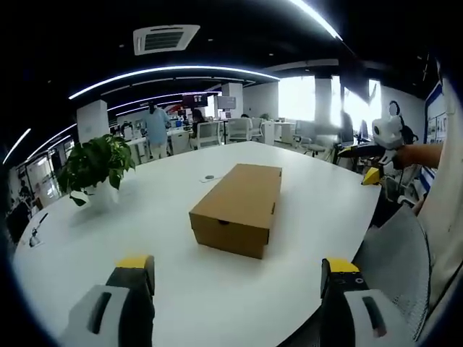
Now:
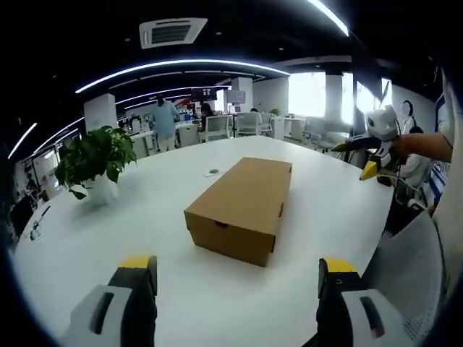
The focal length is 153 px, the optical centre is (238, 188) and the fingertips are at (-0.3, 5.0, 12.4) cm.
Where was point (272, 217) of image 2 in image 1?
[267, 214]
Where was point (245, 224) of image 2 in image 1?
[243, 221]
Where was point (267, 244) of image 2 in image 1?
[262, 238]
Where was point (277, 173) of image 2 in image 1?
[269, 177]
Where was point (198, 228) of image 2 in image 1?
[201, 228]
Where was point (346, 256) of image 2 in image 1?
[338, 251]
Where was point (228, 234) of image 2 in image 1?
[229, 231]
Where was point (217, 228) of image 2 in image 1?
[219, 226]
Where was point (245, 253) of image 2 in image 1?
[243, 247]
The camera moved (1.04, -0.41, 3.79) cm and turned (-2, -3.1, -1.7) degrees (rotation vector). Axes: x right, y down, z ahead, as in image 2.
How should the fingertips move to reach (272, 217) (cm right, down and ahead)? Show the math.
Match in image 1: (267, 214)
Lens distortion: small
Corrected for the turn = (267, 214) rotated by (2, 3.1, 1.7) degrees = (275, 210)
Parallax in y = 210 - 217 = -7 px, too small to triangulate
Depth ≈ 22.3 cm
Right of the camera ≈ 5.1 cm
Down from the camera ≈ 4.3 cm
Offset = (right, down, depth) - fingertips = (5.1, 4.3, 22.3) - (-0.3, 5.0, 12.4) = (5.4, -0.7, 9.9) cm
Is that point where the fingertips would close? no
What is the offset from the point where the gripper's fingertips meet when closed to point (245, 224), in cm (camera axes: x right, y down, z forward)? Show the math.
Match in image 1: (243, 221)
Lens distortion: small
Corrected for the turn = (243, 221) rotated by (2, 3.1, 1.7) degrees = (250, 216)
Parallax in y = 216 - 224 = -8 px, too small to triangulate
Depth ≈ 21.3 cm
Right of the camera = (x - centre x) · depth / focal length = (245 - 238) · 21.3 / 153 = 1.0 cm
Down from the camera = (y - centre y) · depth / focal length = (224 - 188) · 21.3 / 153 = 5.0 cm
Offset = (right, down, depth) - fingertips = (1.0, 5.0, 21.3) - (-0.3, 5.0, 12.4) = (1.3, 0.0, 8.9) cm
Is that point where the fingertips would close? no
